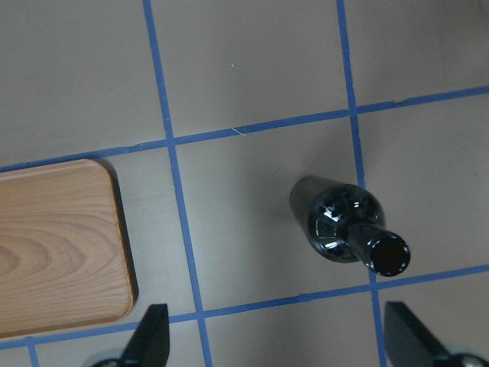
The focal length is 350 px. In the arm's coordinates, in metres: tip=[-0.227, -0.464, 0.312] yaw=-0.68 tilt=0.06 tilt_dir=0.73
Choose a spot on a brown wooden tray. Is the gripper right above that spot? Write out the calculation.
Brown wooden tray: pixel (66, 278)
Spot straight below the gripper: (255, 215)
Offset right in the picture ≈ -0.260 m
Offset up in the picture ≈ -0.081 m
Picture right, in the arm's axes = (cos(yaw), sin(yaw)) = (cos(-0.68), sin(-0.68)) = (0.778, -0.629)
Picture up, in the arm's axes = (-sin(yaw), cos(yaw)) = (0.629, 0.778)
Move = offset right × picture right + offset up × picture up = -0.260 × (0.778, -0.629) + (-0.081) × (0.629, 0.778) = (-0.253, 0.101) m
New position = tip + move = (-0.227, -0.464) + (-0.253, 0.101) = (-0.480, -0.363) m
Distance to move = √((-0.253)² + 0.101²) = 0.272 m
Lined up (within 0.02 m)? 0.272 ≥ 0.02, so no
